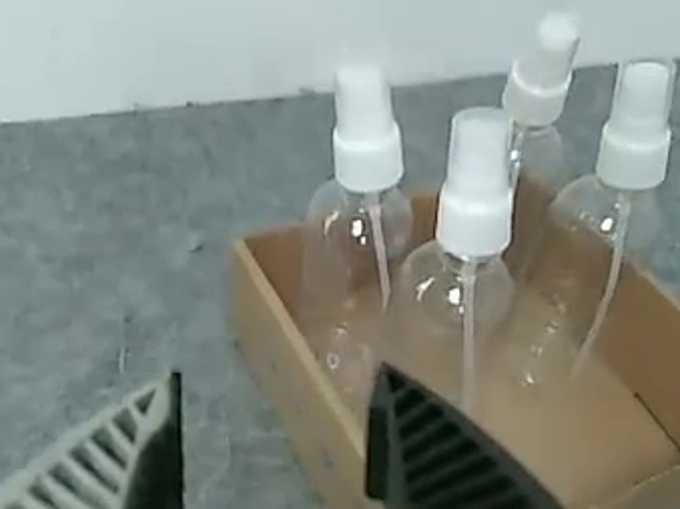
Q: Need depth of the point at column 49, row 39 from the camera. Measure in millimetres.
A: 431 mm, roughly.
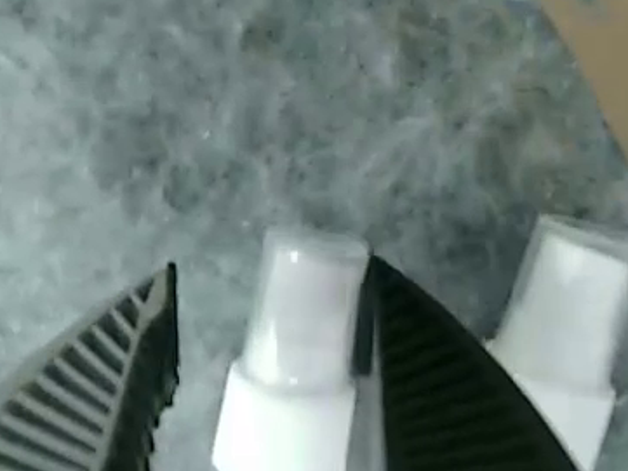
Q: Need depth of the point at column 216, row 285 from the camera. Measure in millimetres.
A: 146 mm, roughly.
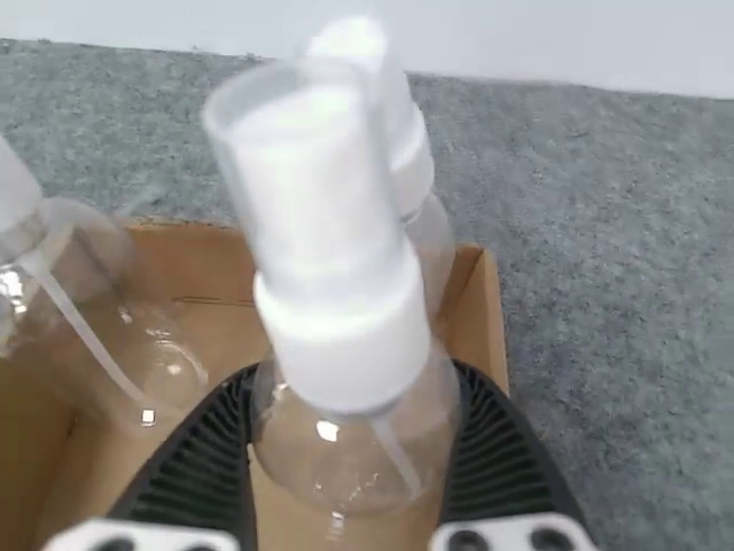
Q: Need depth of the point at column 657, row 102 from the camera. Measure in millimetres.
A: 286 mm, roughly.
